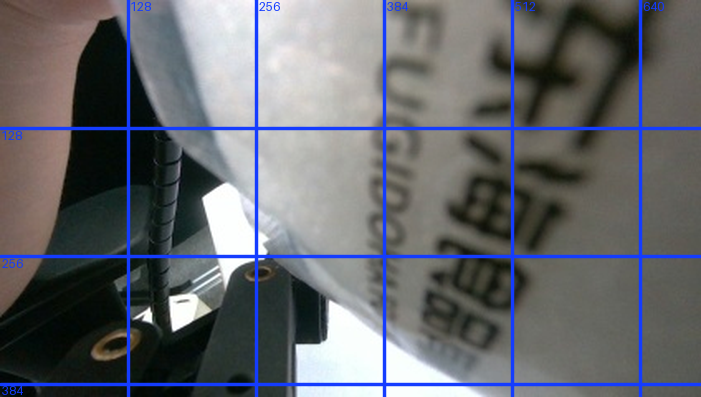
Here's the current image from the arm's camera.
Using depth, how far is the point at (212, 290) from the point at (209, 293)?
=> 1.5 centimetres.
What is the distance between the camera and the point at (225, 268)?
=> 30.6 centimetres.
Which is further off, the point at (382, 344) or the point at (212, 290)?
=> The point at (212, 290).
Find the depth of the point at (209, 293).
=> 115.2 centimetres.
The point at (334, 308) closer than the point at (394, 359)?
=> No.
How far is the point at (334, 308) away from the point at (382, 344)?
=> 4.3 centimetres.
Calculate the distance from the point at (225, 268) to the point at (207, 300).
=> 93.6 centimetres.
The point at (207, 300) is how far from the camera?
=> 113.6 centimetres.
